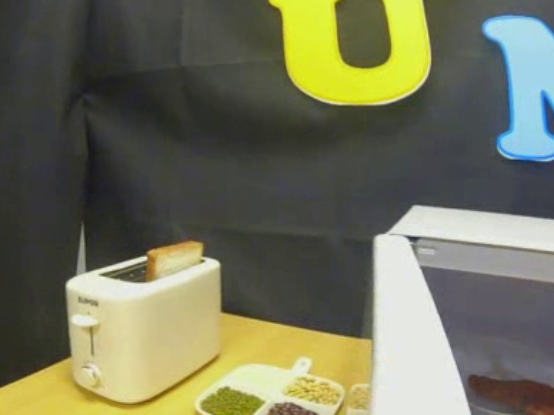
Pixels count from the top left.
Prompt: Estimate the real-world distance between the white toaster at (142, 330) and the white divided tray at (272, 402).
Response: 17.9 centimeters.

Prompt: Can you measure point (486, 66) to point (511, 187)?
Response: 24.2 centimeters.

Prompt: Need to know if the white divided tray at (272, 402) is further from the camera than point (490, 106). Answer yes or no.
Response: No.

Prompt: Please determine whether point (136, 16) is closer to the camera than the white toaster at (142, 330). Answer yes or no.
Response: No.

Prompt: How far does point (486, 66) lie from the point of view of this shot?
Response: 74.1 centimeters.

